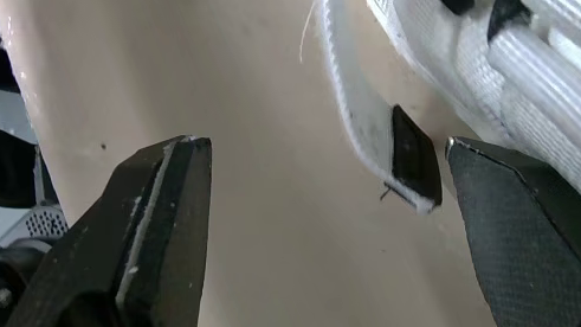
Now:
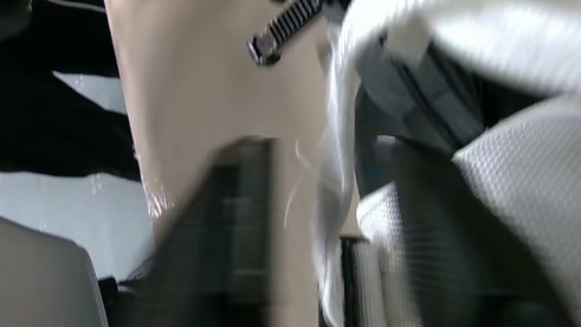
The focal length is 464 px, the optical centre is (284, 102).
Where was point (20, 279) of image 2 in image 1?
out of view
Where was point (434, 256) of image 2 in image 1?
on the gripper
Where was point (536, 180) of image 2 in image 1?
out of view
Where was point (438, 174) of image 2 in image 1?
on the gripper
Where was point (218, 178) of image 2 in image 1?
on the gripper
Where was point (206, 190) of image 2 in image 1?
on the gripper
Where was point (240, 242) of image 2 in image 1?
on the gripper
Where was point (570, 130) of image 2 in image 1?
out of view
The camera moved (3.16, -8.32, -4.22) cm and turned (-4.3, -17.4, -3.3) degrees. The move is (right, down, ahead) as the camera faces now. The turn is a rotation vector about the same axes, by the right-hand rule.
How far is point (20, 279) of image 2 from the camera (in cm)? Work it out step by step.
Same point in image 1: out of view, so can't triangulate
Depth: about 24.8 cm
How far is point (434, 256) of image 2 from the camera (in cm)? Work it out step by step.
Same point in image 1: it moves with the camera, so can't triangulate
Depth: about 7.0 cm
